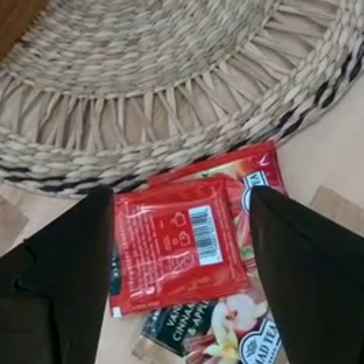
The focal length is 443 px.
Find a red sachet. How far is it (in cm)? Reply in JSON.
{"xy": [169, 240], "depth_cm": 24.1}
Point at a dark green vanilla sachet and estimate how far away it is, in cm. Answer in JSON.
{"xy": [217, 326], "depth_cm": 22.9}
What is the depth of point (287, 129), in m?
0.258
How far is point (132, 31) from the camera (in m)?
0.302
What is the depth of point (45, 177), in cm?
27.7
